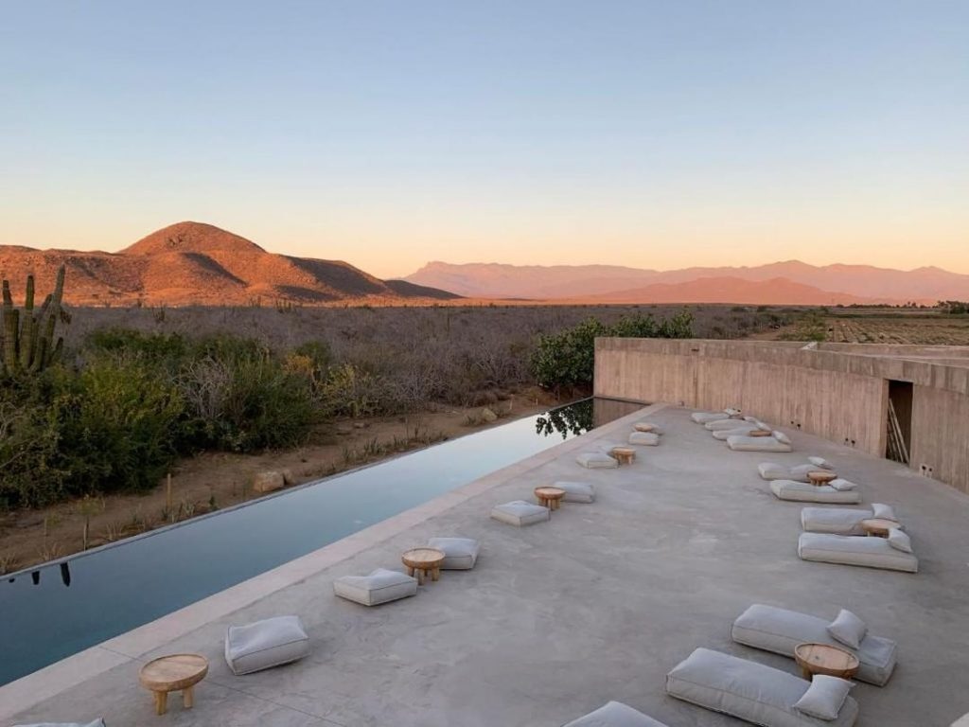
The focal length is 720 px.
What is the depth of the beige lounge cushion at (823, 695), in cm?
390.2
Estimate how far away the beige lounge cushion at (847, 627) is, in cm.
475.8
